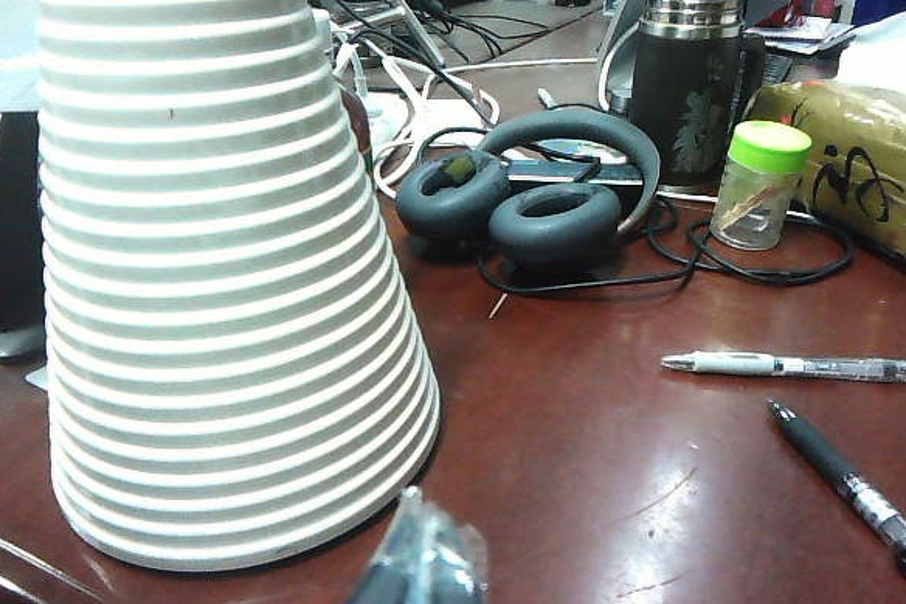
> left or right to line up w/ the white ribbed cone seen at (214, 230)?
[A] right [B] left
B
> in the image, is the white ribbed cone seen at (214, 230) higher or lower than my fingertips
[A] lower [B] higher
B
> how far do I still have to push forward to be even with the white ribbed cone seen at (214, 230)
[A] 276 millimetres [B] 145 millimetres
B
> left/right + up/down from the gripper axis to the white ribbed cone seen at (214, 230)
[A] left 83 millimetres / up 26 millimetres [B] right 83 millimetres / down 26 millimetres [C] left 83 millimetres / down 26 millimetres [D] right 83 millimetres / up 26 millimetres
C
